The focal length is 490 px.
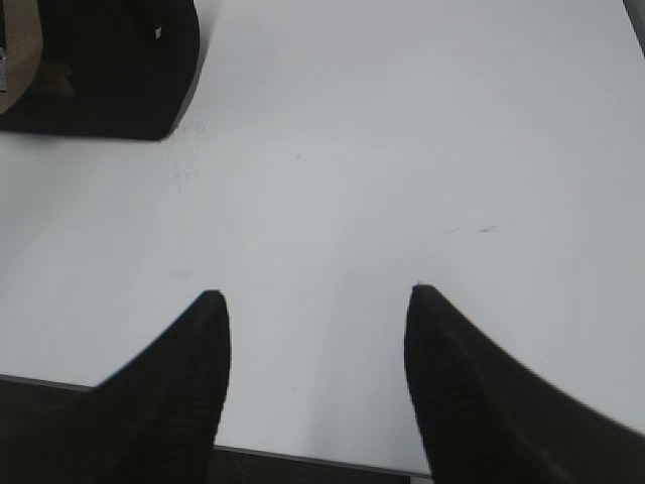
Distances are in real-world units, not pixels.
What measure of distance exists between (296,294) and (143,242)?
13.2 centimetres

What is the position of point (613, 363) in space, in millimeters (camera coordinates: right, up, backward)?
(194, -94, -335)

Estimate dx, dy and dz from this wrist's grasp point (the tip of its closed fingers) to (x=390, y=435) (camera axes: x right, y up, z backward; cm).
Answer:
(4.3, -10.8, -19.4)

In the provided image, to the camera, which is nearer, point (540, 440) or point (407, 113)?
point (540, 440)

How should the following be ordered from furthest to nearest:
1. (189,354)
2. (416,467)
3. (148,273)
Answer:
(148,273) → (416,467) → (189,354)

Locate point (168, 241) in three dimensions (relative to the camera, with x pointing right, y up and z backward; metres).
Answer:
(-0.124, -0.014, -0.395)

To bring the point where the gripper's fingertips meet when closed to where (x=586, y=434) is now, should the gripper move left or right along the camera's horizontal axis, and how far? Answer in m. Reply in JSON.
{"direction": "right", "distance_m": 0.035}

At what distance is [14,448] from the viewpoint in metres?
0.061

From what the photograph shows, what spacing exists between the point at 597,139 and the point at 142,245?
1.308 ft

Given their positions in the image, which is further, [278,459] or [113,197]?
[113,197]

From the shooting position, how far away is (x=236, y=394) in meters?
0.330

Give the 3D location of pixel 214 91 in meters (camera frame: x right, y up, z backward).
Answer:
(-0.108, 0.129, -0.484)

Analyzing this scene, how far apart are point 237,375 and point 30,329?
15.6 cm

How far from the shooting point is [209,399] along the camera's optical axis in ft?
0.326

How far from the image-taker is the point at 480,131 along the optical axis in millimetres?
449

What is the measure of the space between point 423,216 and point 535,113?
0.159m

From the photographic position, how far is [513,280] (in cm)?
37.0

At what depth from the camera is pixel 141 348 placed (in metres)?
0.350

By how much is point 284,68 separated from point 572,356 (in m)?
0.362

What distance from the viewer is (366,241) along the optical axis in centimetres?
39.1

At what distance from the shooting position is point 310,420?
32.1cm

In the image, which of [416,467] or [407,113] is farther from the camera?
[407,113]

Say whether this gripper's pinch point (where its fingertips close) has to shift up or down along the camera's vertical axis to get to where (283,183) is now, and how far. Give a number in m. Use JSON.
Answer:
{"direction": "up", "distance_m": 0.060}

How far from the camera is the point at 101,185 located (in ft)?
1.399

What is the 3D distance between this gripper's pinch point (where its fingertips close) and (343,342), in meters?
0.234

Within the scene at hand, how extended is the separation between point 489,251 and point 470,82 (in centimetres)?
18.8

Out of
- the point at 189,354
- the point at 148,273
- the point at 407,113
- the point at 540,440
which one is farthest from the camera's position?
the point at 407,113
